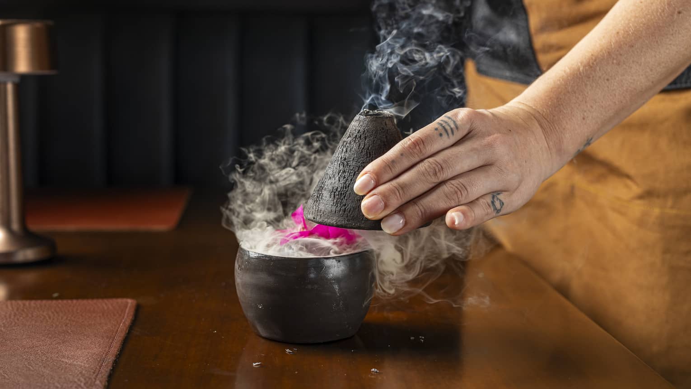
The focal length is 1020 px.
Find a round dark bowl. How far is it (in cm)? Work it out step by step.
Location: (304, 294)
Endpoints: (238, 293), (370, 297)
Span in the image = √((370 − 238)² + (297 − 293)²) = 132 px
True span ≈ 12.0 cm
Distance from the camera = focal length × true span ÷ span in the image = 1020 × 12.0 ÷ 132 = 92.7 cm
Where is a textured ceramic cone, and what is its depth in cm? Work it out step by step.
Location: (347, 169)
Endpoints: (325, 224), (380, 111)
Span in the image = √((380 − 325)² + (224 − 111)²) = 126 px
True span ≈ 11.3 cm
Distance from the camera = focal length × true span ÷ span in the image = 1020 × 11.3 ÷ 126 = 91.5 cm
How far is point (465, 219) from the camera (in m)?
0.911
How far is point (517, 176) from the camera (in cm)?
95.3
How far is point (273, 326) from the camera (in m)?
0.931
